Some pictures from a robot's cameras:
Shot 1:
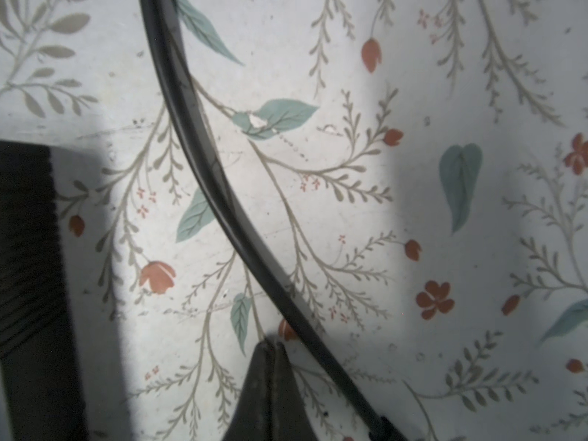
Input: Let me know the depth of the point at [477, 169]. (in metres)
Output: 0.105 m
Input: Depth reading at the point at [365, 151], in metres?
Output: 0.094 m
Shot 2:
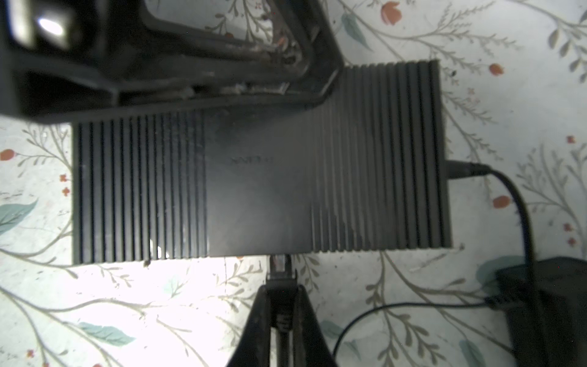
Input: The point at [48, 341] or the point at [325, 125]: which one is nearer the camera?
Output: the point at [325, 125]
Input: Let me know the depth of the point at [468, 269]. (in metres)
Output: 0.099 m
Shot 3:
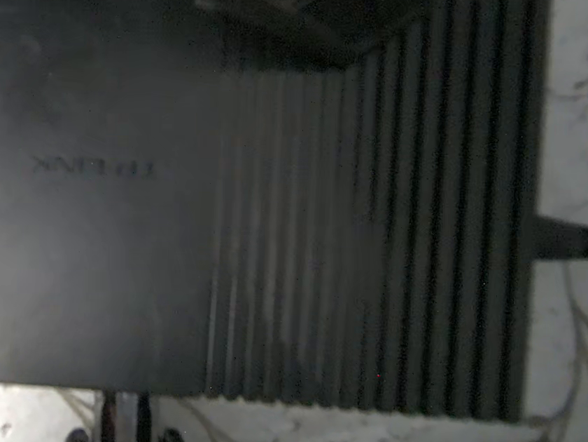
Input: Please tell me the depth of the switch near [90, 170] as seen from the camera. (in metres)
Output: 0.071 m
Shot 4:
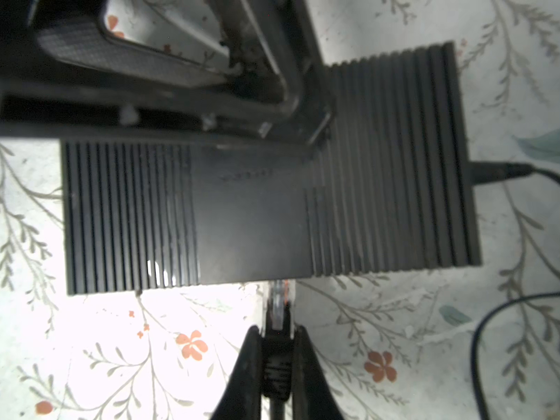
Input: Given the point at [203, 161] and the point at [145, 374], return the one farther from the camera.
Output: the point at [145, 374]
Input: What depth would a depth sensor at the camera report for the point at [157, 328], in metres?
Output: 0.117 m
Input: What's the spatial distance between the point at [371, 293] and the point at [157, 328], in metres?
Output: 0.104 m
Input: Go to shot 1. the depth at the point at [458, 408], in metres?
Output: 0.121 m
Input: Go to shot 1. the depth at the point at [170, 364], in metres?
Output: 0.090 m
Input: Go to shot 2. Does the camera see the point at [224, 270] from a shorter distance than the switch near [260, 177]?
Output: no
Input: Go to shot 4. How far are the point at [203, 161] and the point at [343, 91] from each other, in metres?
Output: 0.053 m
